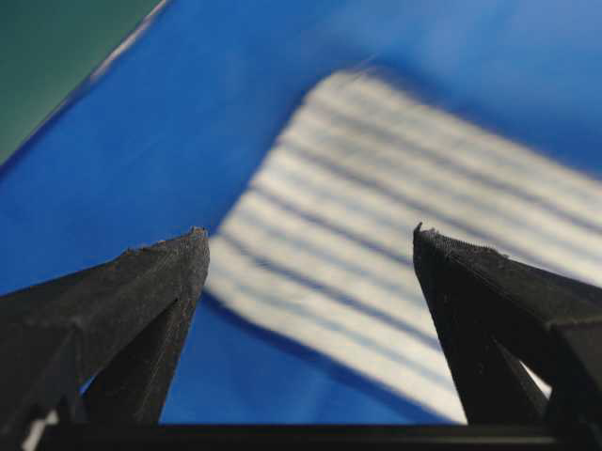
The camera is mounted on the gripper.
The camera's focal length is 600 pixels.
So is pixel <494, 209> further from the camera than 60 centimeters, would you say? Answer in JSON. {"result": false}
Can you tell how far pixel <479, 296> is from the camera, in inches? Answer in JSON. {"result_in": 4.3}
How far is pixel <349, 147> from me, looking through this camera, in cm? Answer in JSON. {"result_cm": 28.1}
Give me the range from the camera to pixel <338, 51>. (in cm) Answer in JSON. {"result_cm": 31.0}
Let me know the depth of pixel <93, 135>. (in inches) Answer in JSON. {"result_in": 10.8}
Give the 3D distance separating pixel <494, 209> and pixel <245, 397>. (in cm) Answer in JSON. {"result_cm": 13.6}
